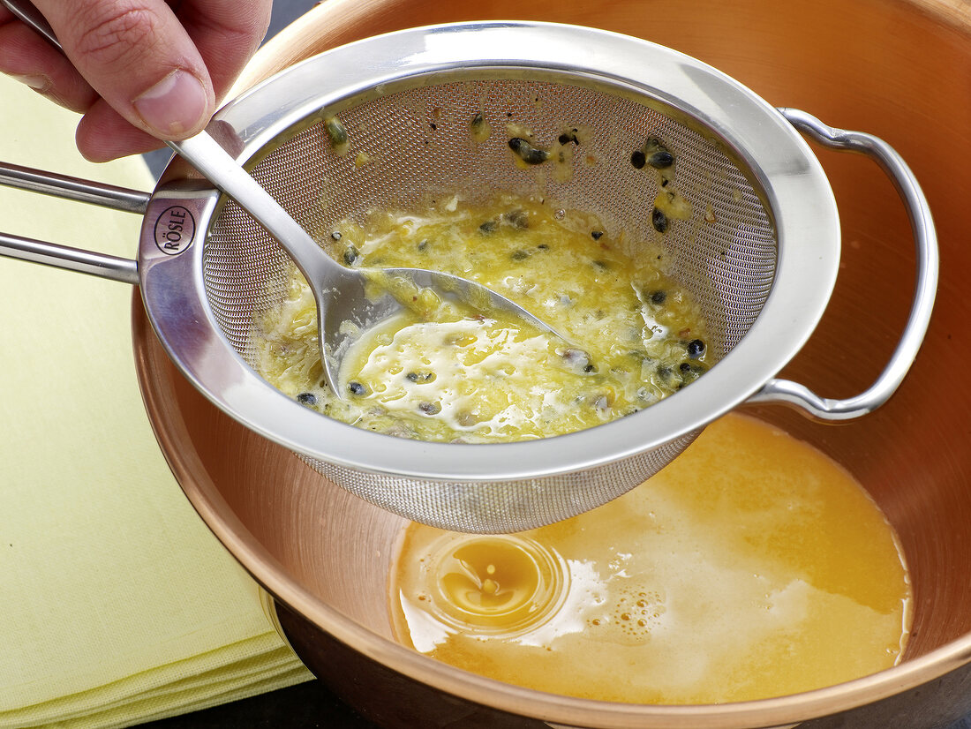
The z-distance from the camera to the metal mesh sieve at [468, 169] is 399 mm.
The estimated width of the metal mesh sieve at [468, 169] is 144 mm.
